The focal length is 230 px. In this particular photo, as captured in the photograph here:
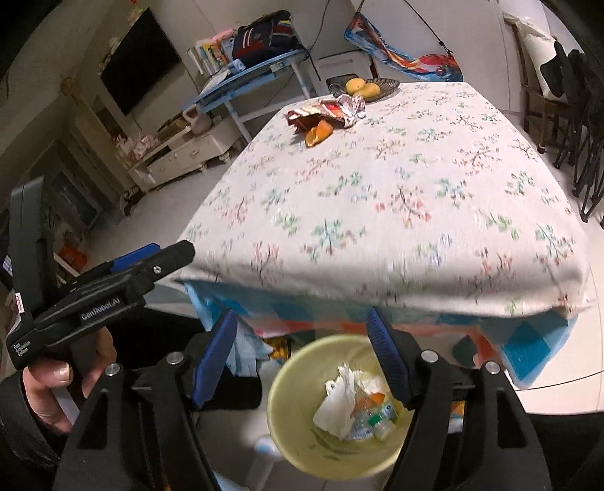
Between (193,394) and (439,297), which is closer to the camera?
(193,394)

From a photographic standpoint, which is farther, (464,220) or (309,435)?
(309,435)

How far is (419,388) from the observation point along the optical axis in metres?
0.06

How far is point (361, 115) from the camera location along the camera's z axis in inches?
13.25

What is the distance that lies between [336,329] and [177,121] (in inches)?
74.09

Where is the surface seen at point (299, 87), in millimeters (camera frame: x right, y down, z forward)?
(-18, -1094, 1241)

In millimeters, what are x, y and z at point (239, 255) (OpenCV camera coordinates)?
(-64, 1, 233)

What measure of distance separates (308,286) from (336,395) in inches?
13.15

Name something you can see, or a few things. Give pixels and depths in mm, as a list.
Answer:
- orange peel (319, 135): 323 mm
- floral tablecloth (396, 196): 200 mm
- yellow trash bin (286, 434): 270 mm
- white tissue (338, 402): 400 mm

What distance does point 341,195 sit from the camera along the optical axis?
0.23 metres

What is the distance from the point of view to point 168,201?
5.739 feet

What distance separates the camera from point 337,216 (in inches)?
8.38

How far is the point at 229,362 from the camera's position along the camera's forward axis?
369 mm

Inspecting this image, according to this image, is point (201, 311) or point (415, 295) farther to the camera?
point (201, 311)

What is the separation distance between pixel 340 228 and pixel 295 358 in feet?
0.72

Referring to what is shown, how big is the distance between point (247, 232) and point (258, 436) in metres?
0.52

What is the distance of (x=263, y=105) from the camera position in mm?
1427

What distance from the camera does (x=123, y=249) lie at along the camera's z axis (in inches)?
66.15
